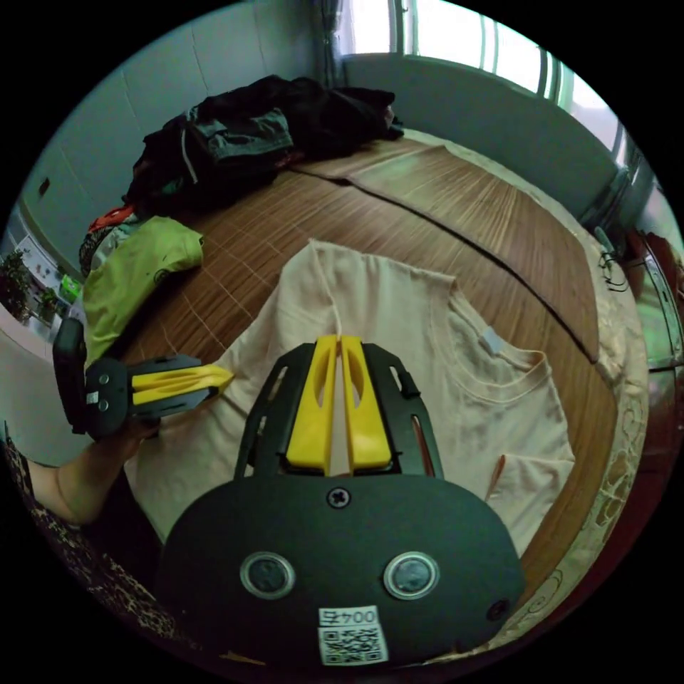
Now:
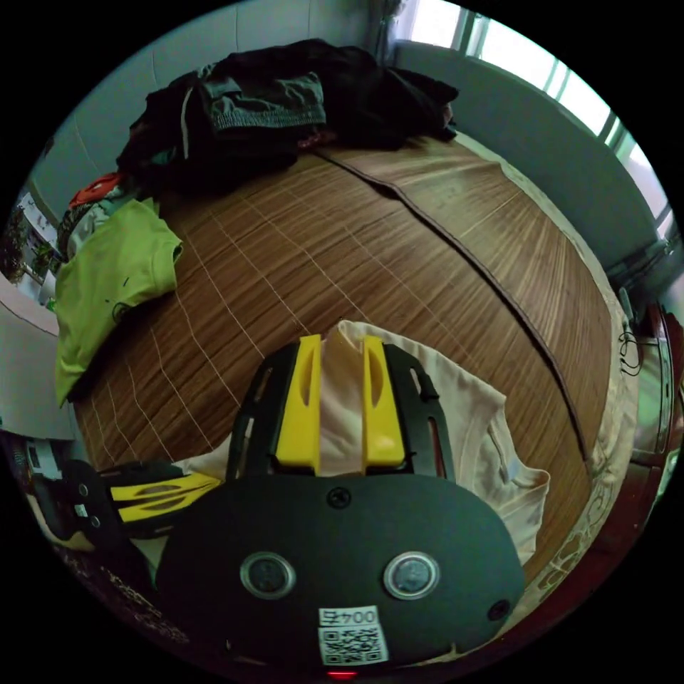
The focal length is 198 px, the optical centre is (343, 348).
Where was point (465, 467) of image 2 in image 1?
[444, 338]
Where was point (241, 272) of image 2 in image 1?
[250, 243]
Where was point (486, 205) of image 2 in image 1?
[429, 175]
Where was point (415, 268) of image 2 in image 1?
[369, 220]
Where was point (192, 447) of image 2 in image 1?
[212, 359]
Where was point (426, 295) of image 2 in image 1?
[379, 232]
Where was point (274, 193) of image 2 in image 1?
[266, 198]
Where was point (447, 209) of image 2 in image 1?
[392, 183]
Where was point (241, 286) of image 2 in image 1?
[251, 250]
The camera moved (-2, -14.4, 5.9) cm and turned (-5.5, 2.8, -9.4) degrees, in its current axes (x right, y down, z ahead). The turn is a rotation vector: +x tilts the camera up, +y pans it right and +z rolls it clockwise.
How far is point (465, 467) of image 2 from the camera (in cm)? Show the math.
Same point in image 1: (444, 338)
Lens distortion: too large to triangulate
Estimated depth ~ 16.7 cm
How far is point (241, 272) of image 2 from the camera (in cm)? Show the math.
Same point in image 1: (250, 243)
Lens distortion: too large to triangulate
Estimated depth ~ 21.1 cm
